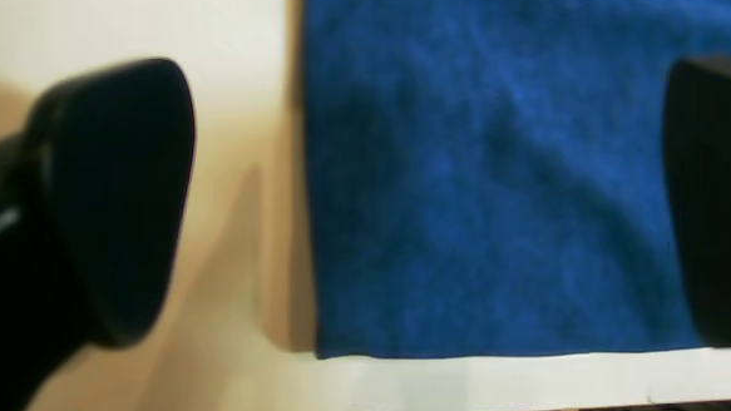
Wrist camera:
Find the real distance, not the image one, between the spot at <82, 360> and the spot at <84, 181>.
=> 3.7 inches
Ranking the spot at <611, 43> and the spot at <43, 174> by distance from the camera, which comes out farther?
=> the spot at <611, 43>
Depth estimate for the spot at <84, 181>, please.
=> 3.1 inches
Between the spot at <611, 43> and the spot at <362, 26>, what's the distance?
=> 2.5 inches
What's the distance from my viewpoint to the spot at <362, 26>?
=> 6.2 inches
